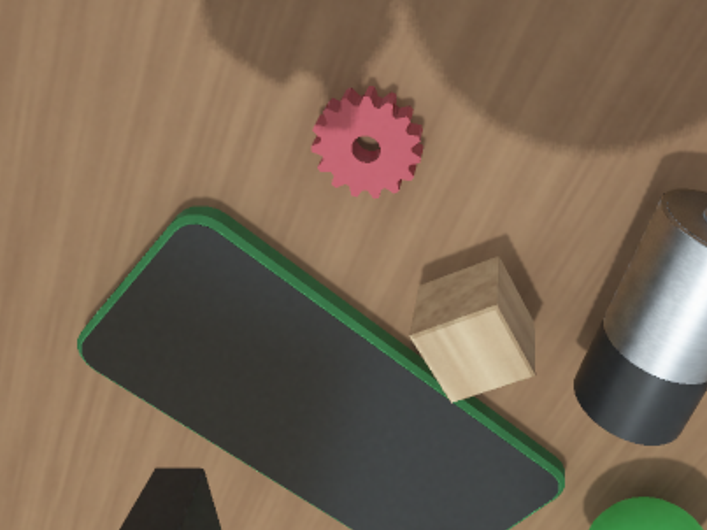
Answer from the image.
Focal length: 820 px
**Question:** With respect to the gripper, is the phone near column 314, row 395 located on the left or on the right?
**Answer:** left

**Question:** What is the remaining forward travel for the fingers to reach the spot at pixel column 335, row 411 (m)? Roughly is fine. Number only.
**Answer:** 0.10

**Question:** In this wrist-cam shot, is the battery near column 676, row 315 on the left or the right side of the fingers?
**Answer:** right

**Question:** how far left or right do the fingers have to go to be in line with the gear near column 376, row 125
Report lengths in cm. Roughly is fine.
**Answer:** 3 to the left

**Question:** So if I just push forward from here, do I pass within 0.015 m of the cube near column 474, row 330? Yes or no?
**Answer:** no

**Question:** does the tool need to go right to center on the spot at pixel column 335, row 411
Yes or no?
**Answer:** no

